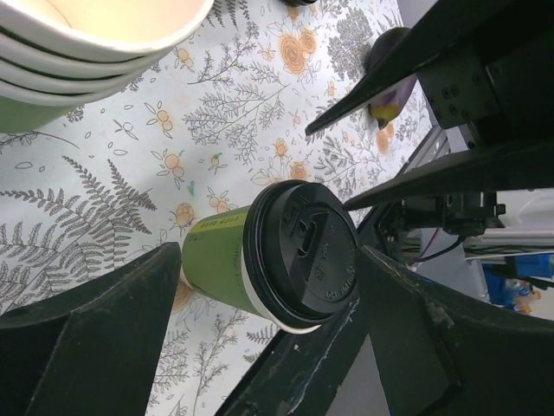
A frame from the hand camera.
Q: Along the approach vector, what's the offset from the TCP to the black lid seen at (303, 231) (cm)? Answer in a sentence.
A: Depth-wise, along the approach, the black lid seen at (303, 231) lies in front of the fingers by 3.2 centimeters.
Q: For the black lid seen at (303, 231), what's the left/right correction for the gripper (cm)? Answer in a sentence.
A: Laterally, the black lid seen at (303, 231) lies away from the gripper tips by 2.0 centimeters right.
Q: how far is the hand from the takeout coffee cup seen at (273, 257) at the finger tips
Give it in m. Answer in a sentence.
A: The distance separating the takeout coffee cup seen at (273, 257) from the fingertips is 0.029 meters.
